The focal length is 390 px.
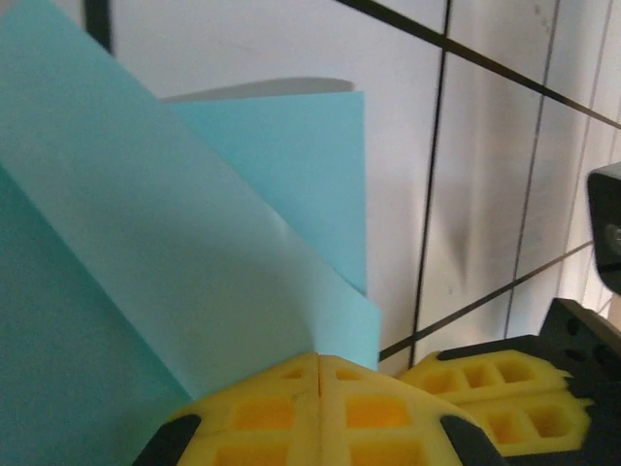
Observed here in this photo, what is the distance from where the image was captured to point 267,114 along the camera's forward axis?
79mm

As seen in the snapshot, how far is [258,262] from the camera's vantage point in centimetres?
7.8

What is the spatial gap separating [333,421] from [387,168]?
0.235 feet

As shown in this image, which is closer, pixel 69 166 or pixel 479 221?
pixel 69 166

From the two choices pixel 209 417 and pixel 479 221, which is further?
pixel 479 221

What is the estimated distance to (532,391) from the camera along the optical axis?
114 mm

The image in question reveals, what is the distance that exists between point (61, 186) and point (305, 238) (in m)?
0.052

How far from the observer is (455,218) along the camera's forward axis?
14.5cm

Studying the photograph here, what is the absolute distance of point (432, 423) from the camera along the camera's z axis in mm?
62

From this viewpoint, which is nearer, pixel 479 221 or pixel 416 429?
pixel 416 429

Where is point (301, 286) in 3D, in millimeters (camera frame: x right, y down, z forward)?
(-2, 12, 89)

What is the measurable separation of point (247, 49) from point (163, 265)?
43 mm

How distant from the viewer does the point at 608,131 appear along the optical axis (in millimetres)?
304

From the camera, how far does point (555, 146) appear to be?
21.6 cm

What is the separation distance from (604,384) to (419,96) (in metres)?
0.102

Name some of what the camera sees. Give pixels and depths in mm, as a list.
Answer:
- sheet (193, 243): 68 mm

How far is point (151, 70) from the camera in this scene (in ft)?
0.204

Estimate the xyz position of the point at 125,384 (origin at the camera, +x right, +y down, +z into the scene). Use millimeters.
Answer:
(-33, 27, 69)
